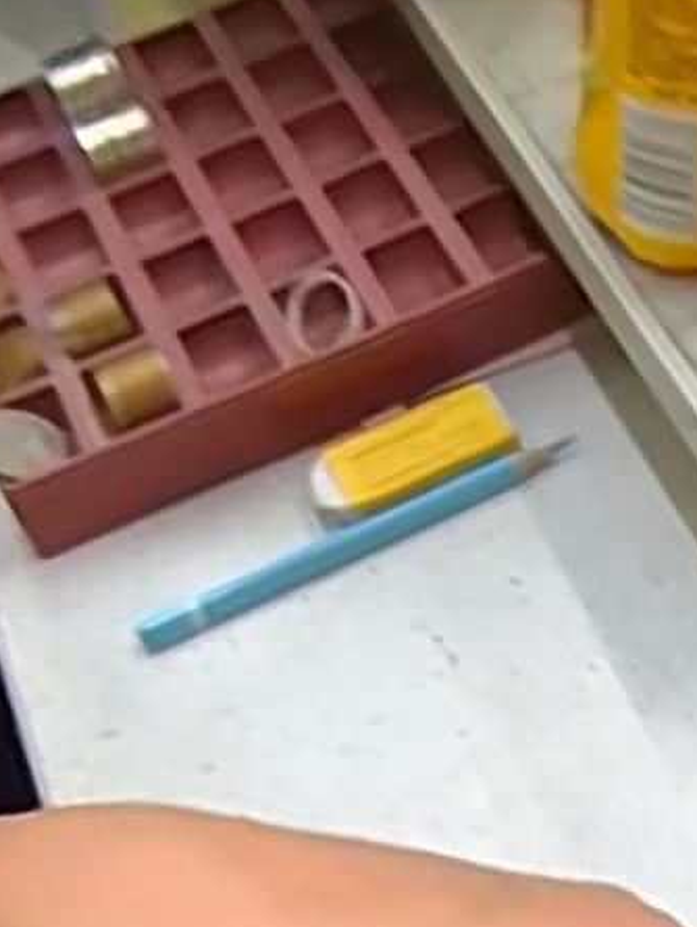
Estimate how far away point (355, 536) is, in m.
0.401
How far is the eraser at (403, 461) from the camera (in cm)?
41.7
